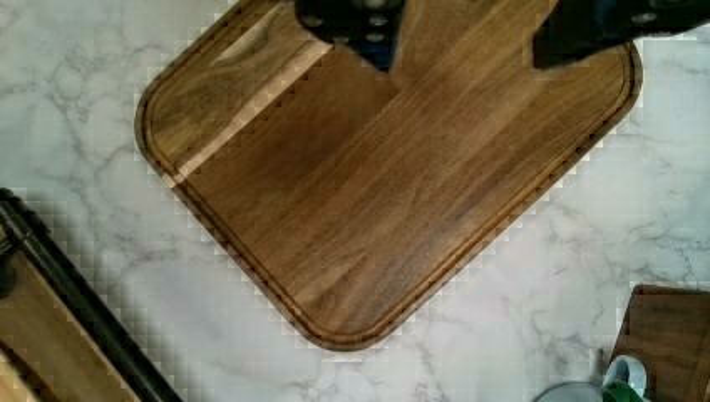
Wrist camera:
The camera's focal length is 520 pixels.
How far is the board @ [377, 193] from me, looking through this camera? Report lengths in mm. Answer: 455 millimetres.
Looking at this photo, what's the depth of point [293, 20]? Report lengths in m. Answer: 0.481 metres.
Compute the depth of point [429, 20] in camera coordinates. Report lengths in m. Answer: 0.471 metres.
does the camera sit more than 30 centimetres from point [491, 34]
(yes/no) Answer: Yes.
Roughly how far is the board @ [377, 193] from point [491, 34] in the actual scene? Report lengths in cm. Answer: 17.7 centimetres.
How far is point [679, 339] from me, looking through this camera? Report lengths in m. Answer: 0.366 metres.
